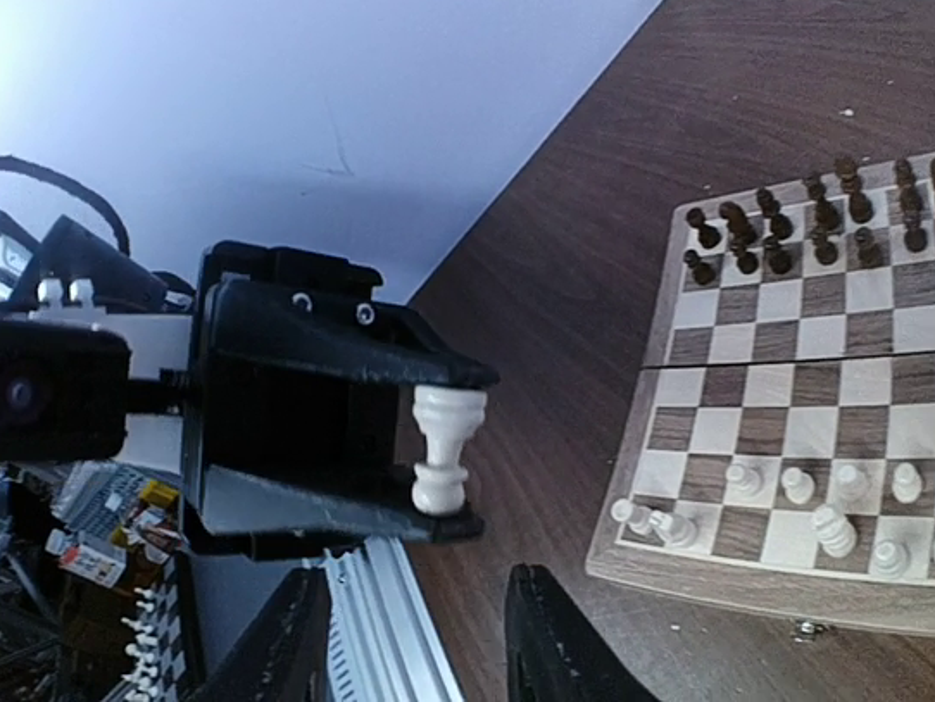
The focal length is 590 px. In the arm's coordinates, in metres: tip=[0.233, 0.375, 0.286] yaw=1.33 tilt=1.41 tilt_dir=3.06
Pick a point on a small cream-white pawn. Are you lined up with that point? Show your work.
Small cream-white pawn: at (451, 416)
Where the gripper would land if lowered straight down: (790, 684)
Gap right in the image ≈ 0.011 m, after correcting for the viewing angle (in raw pixels, the point is left of the landing spot)
Gap up in the image ≈ 0.035 m
Image right, in the arm's axes = (cos(yaw), sin(yaw)) = (cos(1.33), sin(1.33)) = (0.238, 0.971)
Image up, in the arm's axes = (-sin(yaw), cos(yaw)) = (-0.971, 0.238)
Move = gap right × image right + gap up × image up = 0.011 × (0.238, 0.971) + 0.035 × (-0.971, 0.238) = (-0.031, 0.019) m
New position = tip + move = (0.233, 0.375) + (-0.031, 0.019) = (0.202, 0.394) m
Distance to move = √((-0.031)² + 0.019²) = 0.036 m
Lined up (within 0.02 m)? 0.036 ≥ 0.02, so no
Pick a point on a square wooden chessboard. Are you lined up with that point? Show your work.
Square wooden chessboard: at (815, 366)
Where the gripper would land if lowered straight down: (790, 684)
Gap right in the image ≈ 0.085 m
Gap up in the image ≈ 0.152 m
Image right, in the arm's axes = (cos(yaw), sin(yaw)) = (cos(1.33), sin(1.33)) = (0.238, 0.971)
Image up, in the arm's axes = (-sin(yaw), cos(yaw)) = (-0.971, 0.238)
Move = gap right × image right + gap up × image up = 0.085 × (0.238, 0.971) + 0.152 × (-0.971, 0.238) = (-0.127, 0.119) m
New position = tip + move = (0.233, 0.375) + (-0.127, 0.119) = (0.106, 0.494) m
Distance to move = √((-0.127)² + 0.119²) = 0.174 m
Lined up (within 0.02 m)? 0.174 ≥ 0.02, so no
